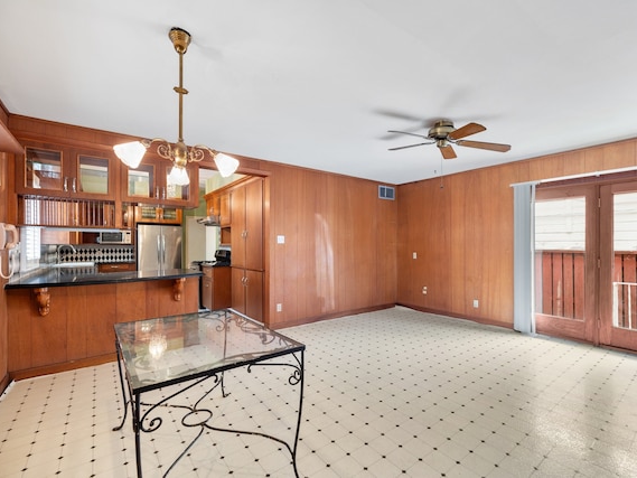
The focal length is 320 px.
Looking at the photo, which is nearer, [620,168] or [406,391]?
[406,391]

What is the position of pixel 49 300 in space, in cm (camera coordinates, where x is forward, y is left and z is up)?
(321, 259, -60)

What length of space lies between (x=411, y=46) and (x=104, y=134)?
128 inches

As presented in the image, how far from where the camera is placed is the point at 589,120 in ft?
9.79

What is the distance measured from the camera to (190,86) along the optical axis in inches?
99.3

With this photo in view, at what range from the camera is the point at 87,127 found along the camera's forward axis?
3.40 m

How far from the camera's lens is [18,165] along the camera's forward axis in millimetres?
3123

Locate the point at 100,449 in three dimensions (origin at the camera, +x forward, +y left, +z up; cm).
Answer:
(208, 138, -133)

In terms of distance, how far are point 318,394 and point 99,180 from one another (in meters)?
3.16

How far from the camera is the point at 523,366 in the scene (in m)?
3.27

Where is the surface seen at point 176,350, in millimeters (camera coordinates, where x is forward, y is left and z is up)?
(1934, 840, -666)

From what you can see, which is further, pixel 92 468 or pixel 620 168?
pixel 620 168

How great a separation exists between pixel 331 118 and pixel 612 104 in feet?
8.08

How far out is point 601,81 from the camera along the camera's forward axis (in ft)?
7.49

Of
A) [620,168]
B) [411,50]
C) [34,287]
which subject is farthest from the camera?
[620,168]

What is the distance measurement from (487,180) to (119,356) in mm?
5081

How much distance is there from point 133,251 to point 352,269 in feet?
13.1

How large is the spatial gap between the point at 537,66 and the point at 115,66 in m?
2.91

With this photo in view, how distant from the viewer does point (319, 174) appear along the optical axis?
5.30 m

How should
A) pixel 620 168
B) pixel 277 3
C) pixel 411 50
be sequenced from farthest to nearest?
pixel 620 168
pixel 411 50
pixel 277 3

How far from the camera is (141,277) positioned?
3563 mm

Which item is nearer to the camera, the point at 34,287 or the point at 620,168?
the point at 34,287

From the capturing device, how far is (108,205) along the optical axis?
383 centimetres
